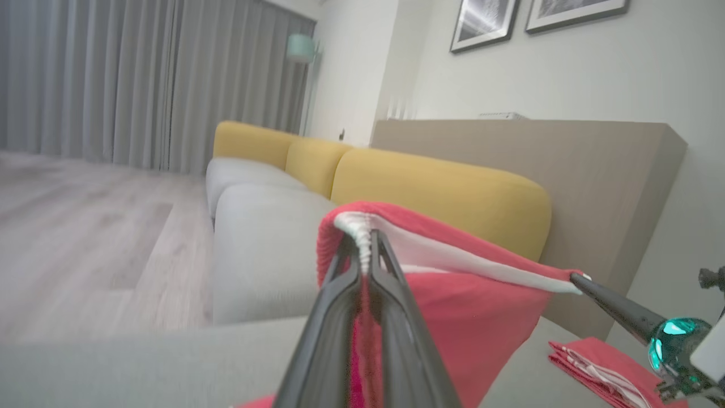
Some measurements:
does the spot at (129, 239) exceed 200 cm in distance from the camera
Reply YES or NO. NO
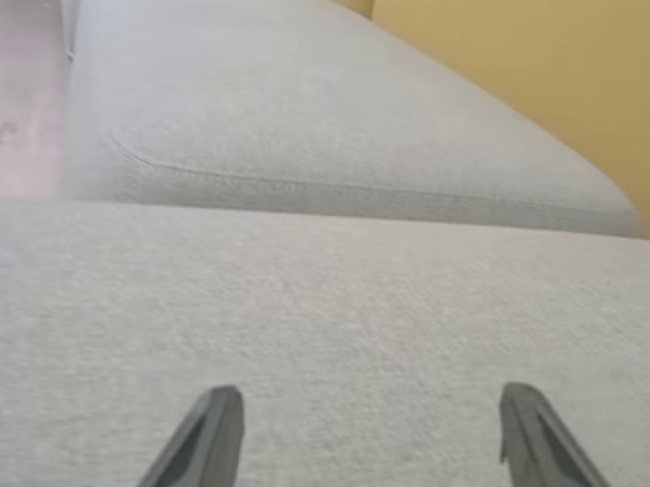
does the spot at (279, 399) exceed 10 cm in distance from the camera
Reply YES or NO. YES
